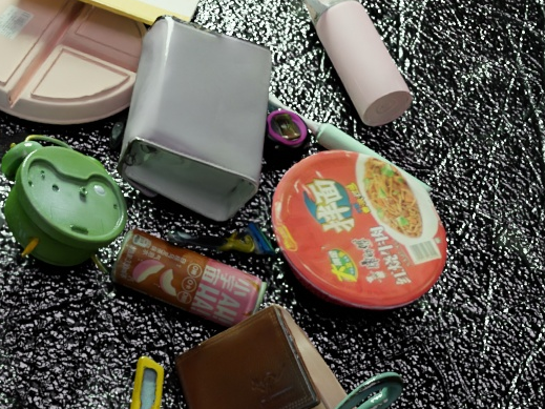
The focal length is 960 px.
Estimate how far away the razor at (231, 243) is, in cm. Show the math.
Edges: (165, 238), (275, 248)
True size across the line of sight ~ 11.2 cm
Size in the image = sqrt((275 - 165)**2 + (248 - 238)**2) = 110 px
Distance from the camera = focal length * true size / size in the image = 960 * 11.2 / 110 = 97.7 cm
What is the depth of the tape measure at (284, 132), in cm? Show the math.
Edges: (283, 108), (283, 166)
True size across the line of sight ~ 6.5 cm
Size in the image = 166 - 108 = 58 px
Distance from the camera = focal length * true size / size in the image = 960 * 6.5 / 58 = 107.6 cm
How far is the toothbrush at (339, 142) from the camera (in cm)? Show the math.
Edges: (268, 105), (430, 187)
True size across the line of sight ~ 20.9 cm
Size in the image = sqrt((430 - 268)**2 + (187 - 105)**2) = 182 px
Distance from the camera = focal length * true size / size in the image = 960 * 20.9 / 182 = 110.2 cm
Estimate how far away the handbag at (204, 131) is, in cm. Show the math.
Edges: (223, 34), (187, 208)
True size across the line of sight ~ 19.2 cm
Size in the image = sqrt((223 - 187)**2 + (208 - 34)**2) = 178 px
Distance from the camera = focal length * true size / size in the image = 960 * 19.2 / 178 = 103.6 cm
